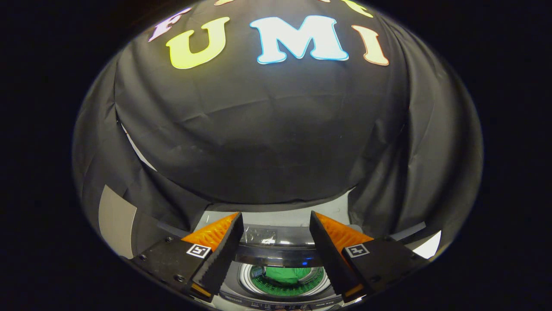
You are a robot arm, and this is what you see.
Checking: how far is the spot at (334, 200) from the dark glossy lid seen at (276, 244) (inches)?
38

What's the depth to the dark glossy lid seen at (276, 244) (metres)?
0.28

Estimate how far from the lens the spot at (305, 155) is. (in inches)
29

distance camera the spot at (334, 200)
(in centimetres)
110

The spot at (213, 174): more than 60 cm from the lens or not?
Yes.

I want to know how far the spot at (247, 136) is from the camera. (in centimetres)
64

